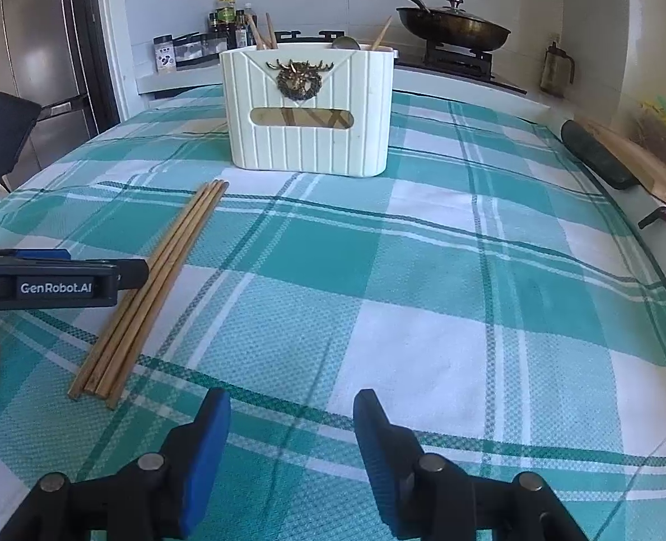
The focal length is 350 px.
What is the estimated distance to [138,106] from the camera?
77.8 cm

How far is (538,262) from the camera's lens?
24.1 centimetres

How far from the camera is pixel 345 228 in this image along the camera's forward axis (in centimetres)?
25.8

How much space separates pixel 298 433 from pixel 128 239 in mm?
209

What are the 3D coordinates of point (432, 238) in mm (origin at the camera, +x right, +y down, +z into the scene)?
(76, -25, 254)

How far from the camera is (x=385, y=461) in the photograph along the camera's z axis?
7.7 cm

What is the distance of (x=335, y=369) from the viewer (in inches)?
6.44

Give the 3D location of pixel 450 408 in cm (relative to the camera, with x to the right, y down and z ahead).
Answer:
(5.8, 6.4, 14.9)

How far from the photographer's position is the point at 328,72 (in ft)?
0.856

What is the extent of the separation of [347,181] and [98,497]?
0.306 meters

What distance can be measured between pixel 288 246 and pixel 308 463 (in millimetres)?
148

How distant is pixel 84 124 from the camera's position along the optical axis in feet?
2.578

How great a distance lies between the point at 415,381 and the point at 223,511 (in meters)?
0.107

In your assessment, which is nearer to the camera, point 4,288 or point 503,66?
point 4,288

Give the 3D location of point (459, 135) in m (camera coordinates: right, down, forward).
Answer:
(0.195, -0.206, 0.470)

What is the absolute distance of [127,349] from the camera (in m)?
0.161

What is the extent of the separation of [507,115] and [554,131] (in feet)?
0.346

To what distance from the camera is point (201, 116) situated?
519 mm

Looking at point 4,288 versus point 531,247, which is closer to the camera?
point 4,288

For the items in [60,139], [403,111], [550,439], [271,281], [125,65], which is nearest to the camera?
[550,439]

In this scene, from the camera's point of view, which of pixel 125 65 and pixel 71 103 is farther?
pixel 71 103

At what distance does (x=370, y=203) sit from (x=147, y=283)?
18.7cm

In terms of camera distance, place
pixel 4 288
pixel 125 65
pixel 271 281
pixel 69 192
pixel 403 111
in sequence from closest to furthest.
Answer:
pixel 4 288 < pixel 271 281 < pixel 69 192 < pixel 403 111 < pixel 125 65
